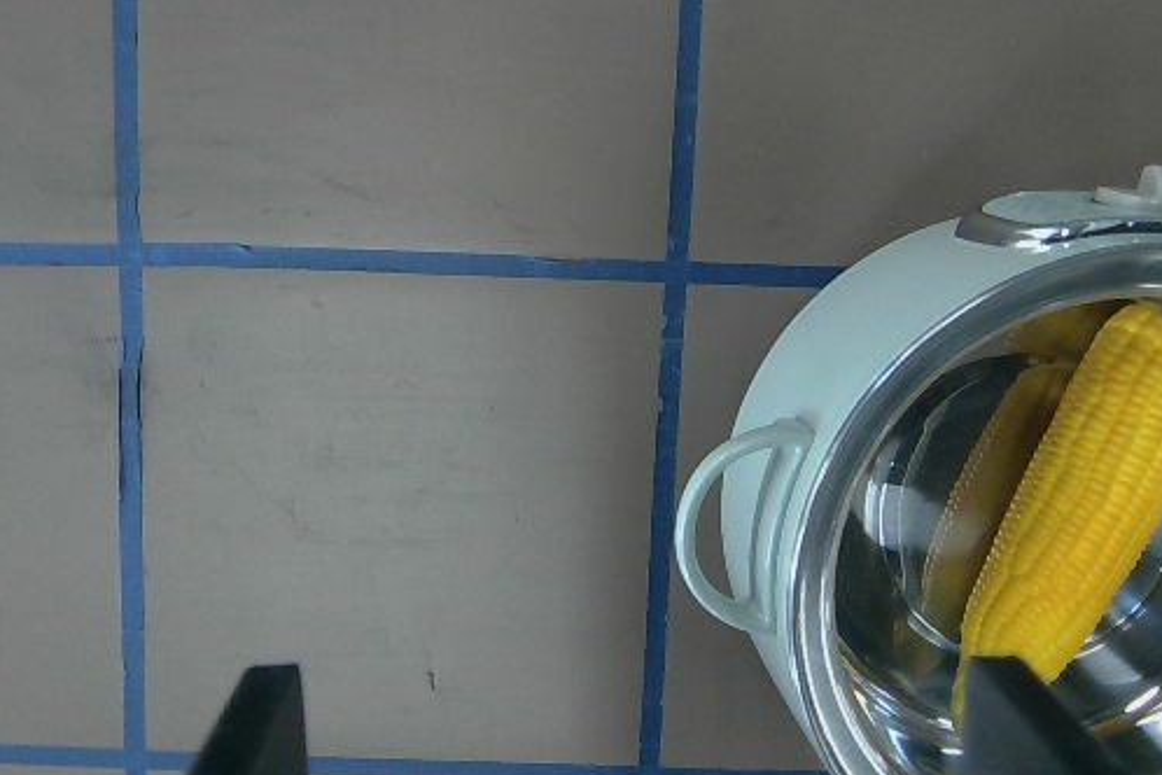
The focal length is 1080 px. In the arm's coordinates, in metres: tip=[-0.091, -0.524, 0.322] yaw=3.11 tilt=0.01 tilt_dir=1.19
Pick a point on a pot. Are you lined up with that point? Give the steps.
Pot: at (869, 405)
Where the gripper would land: (572, 342)
Offset right in the image ≈ 0.091 m
Offset up in the image ≈ 0.001 m
Image right, in the arm's axes = (cos(yaw), sin(yaw)) = (cos(3.11), sin(3.11)) = (-1.000, 0.032)
Image up, in the arm's axes = (-sin(yaw), cos(yaw)) = (-0.032, -1.000)
Move = offset right · image right + offset up · image up = 0.091 · (-1.000, 0.032) + 0.001 · (-0.032, -1.000) = (-0.091, 0.002) m
Target = tip + move = (-0.091, -0.524) + (-0.091, 0.002) = (-0.182, -0.522) m
Length of the move = √((-0.091)² + 0.002²) = 0.091 m
Lined up (within 0.02 m)? 0.091 ≥ 0.02, so no
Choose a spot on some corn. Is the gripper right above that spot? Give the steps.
Corn: at (1149, 393)
Where the gripper would land: (572, 342)
Offset right in the image ≈ 0.206 m
Offset up in the image ≈ -0.005 m
Image right, in the arm's axes = (cos(yaw), sin(yaw)) = (cos(3.11), sin(3.11)) = (-1.000, 0.032)
Image up, in the arm's axes = (-sin(yaw), cos(yaw)) = (-0.032, -1.000)
Move = offset right · image right + offset up · image up = 0.206 · (-1.000, 0.032) + (-0.005) · (-0.032, -1.000) = (-0.206, 0.012) m
Target = tip + move = (-0.091, -0.524) + (-0.206, 0.012) = (-0.297, -0.512) m
Length of the move = √((-0.206)² + 0.012²) = 0.206 m
Lined up (within 0.02 m)? 0.206 ≥ 0.02, so no
